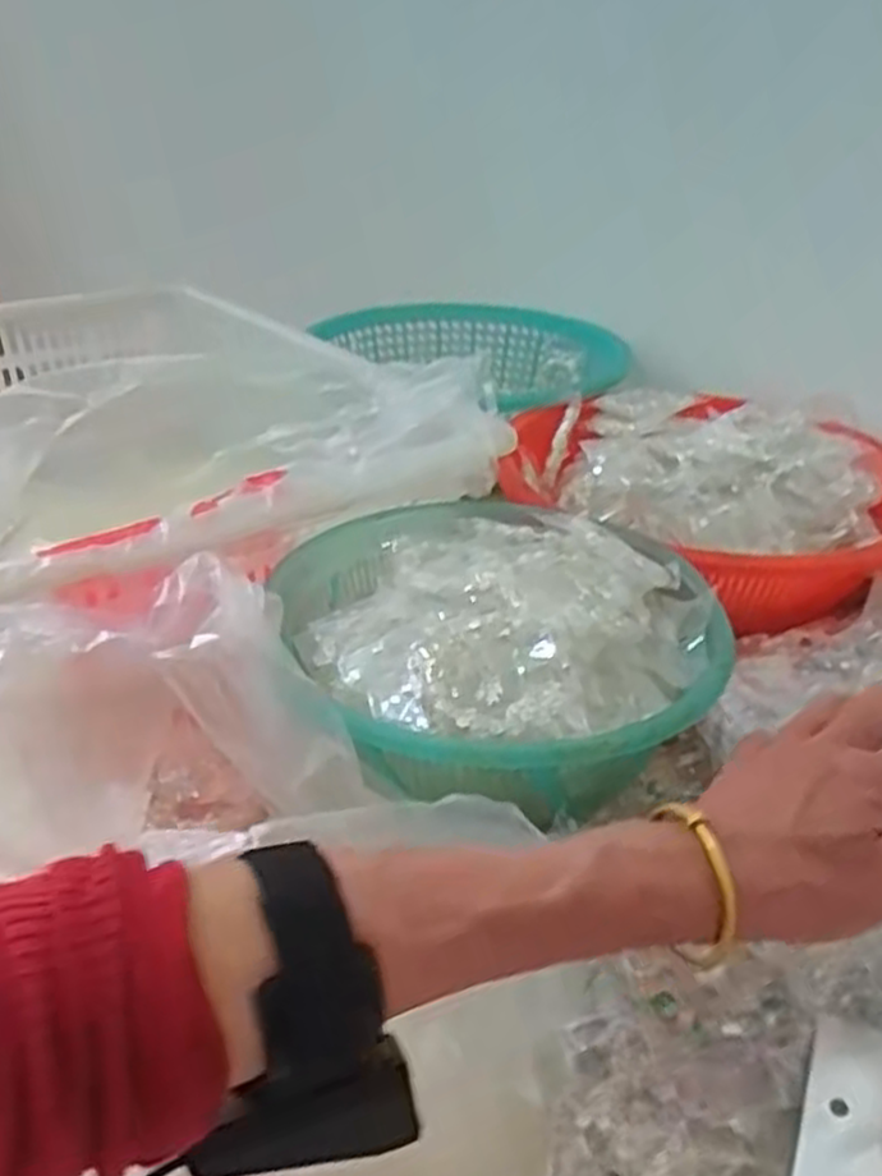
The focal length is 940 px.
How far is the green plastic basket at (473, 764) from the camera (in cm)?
47.4
